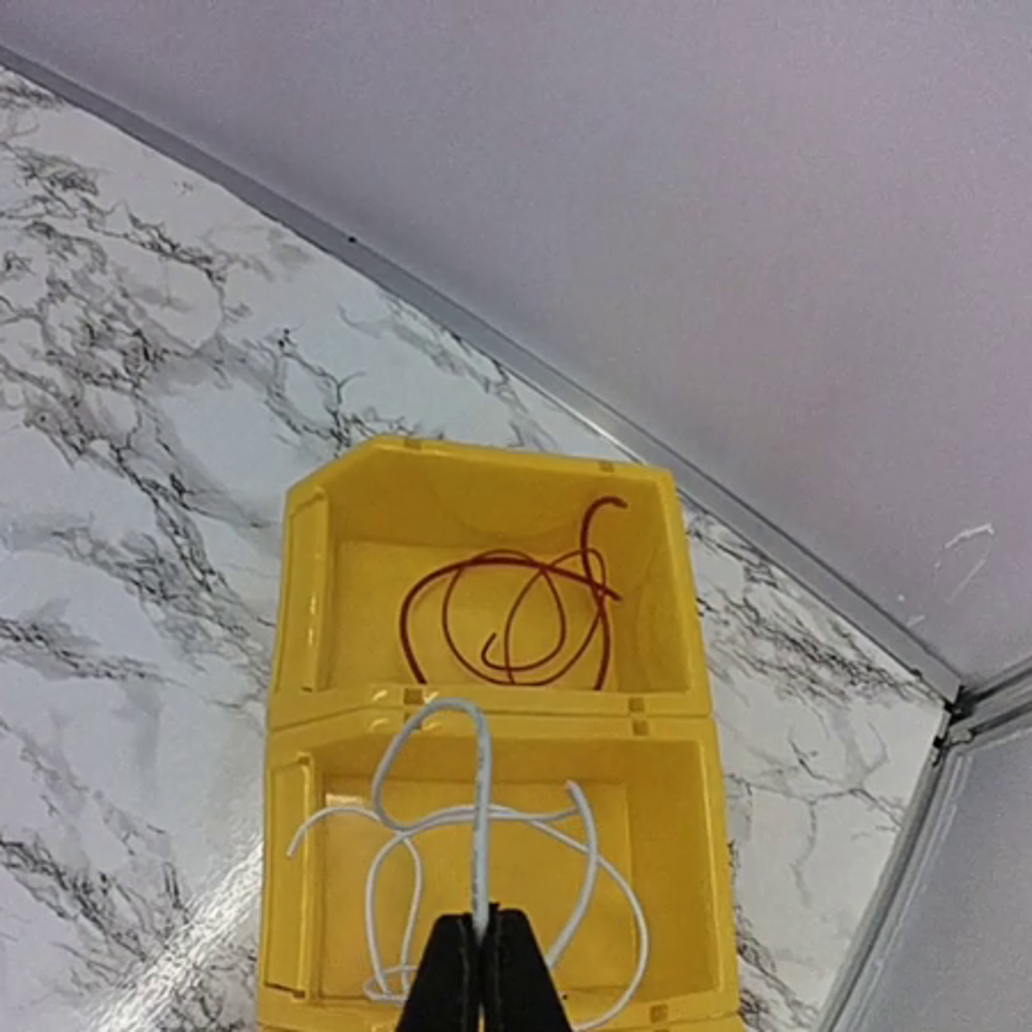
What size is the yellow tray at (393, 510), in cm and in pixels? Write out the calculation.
True size ≈ 17.9 cm
Opposite edges: (282, 587), (690, 570)
Apparent size = √((690 − 282)² + (587 − 570)²) = 408 px
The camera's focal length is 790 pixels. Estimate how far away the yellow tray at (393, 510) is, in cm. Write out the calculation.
Depth = focal length × true size / apparent size = 790 × 17.9 / 408 = 34.7 cm
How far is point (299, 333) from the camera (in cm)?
45.9
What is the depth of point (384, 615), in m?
0.381
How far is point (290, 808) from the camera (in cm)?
29.5
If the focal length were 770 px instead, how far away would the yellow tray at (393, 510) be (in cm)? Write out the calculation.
Depth = focal length × true size / apparent size = 770 × 17.9 / 408 = 33.8 cm
